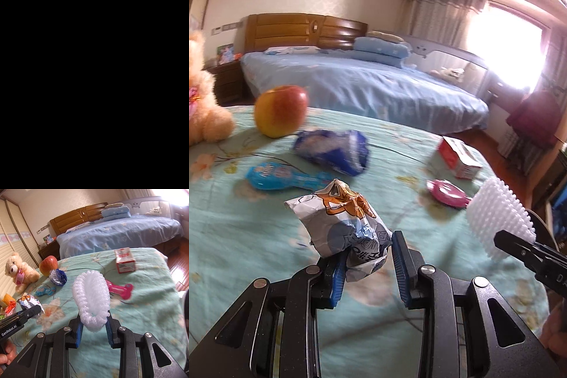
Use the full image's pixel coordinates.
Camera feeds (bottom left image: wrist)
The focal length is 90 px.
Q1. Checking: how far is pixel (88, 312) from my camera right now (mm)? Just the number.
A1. 91

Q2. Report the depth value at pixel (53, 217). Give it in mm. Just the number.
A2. 1712

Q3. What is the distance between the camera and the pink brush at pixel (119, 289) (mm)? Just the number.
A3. 178

